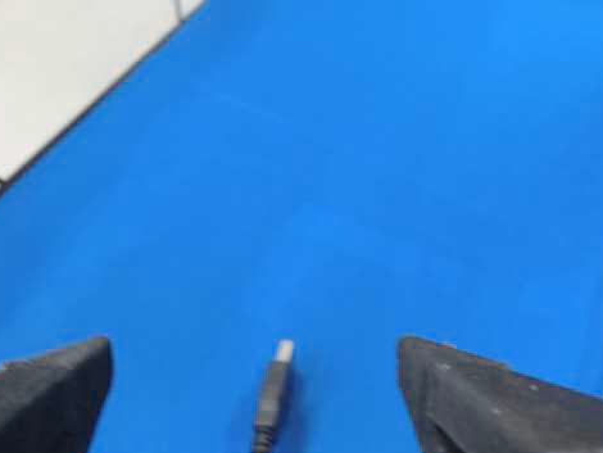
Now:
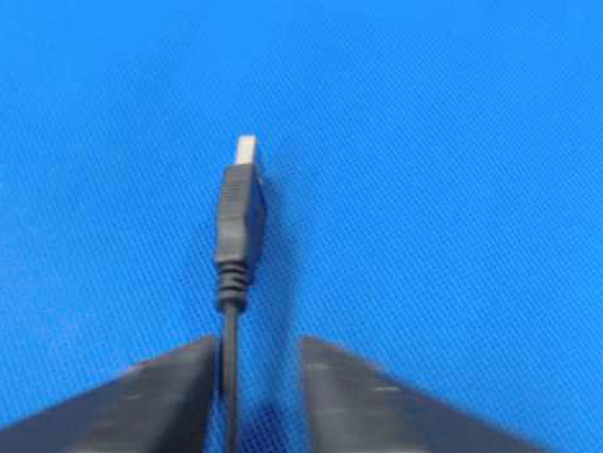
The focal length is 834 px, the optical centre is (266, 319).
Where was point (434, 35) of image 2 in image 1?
[434, 297]
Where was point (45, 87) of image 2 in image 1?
[159, 287]
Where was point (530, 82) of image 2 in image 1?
[496, 343]
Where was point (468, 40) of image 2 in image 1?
[458, 305]
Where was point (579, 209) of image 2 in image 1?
hidden
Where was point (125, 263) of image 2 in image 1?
[198, 421]
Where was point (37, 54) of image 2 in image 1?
[157, 262]
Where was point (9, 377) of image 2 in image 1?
out of view
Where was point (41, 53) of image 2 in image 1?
[160, 262]
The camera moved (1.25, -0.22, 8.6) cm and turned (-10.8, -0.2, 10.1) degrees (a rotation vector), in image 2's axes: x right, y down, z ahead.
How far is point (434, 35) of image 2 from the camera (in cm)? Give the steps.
In image 1: (434, 297)
Lens distortion: small
With the camera's turn undone = (434, 297) rotated by (10.8, 0.2, -10.1) degrees = (421, 107)
Parallax in y = 107 - 35 = 72 px
Pixels from centre = 107 - 319 = -212 px
Depth = (focal length * move down - pixels from centre * move ahead) / parallax = (834 * (-0.22) - (-212) * 8.6) / 72 = (-183.48 - (-1823.2)) / 72 = 1639.72 / 72 = 22.8 cm
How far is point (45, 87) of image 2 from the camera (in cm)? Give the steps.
In image 1: (159, 287)
Lens distortion: small
With the camera's turn undone = (159, 287) rotated by (10.8, 0.2, -10.1) degrees = (141, 147)
Parallax in x = 141 - 45 = 96 px
Pixels from centre = 141 - 266 = -125 px
Depth = (focal length * move right - pixels from centre * move ahead) / parallax = (834 * 1.25 - (-125) * 8.6) / 96 = (1042.5 - (-1075)) / 96 = 2117.5 / 96 = 22.1 cm
